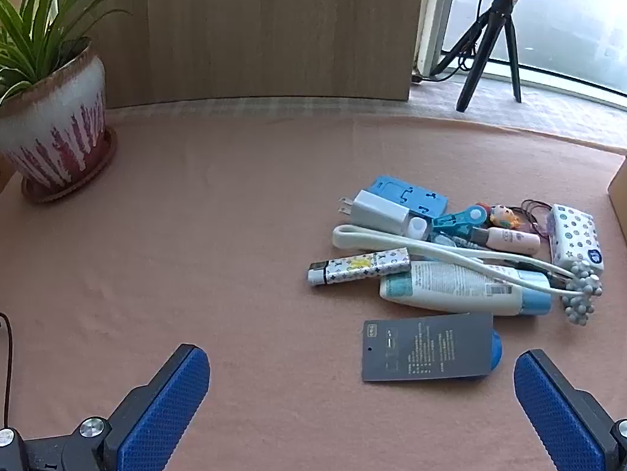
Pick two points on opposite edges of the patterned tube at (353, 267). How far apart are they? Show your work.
True size ≈ 8.5 cm
Edges: (307, 275), (409, 259)
Apparent size = √((409 − 307)² + (275 − 259)²) = 103 px
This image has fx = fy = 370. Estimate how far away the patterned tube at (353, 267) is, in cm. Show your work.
Distance from the camera = focal length × true size ÷ apparent size = 370 × 8.5 ÷ 103 = 30.5 cm
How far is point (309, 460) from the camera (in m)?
0.21
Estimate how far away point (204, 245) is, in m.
0.32
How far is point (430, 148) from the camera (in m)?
0.45
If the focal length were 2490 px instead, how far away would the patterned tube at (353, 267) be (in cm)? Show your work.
Distance from the camera = focal length × true size ÷ apparent size = 2490 × 8.5 ÷ 103 = 205.5 cm
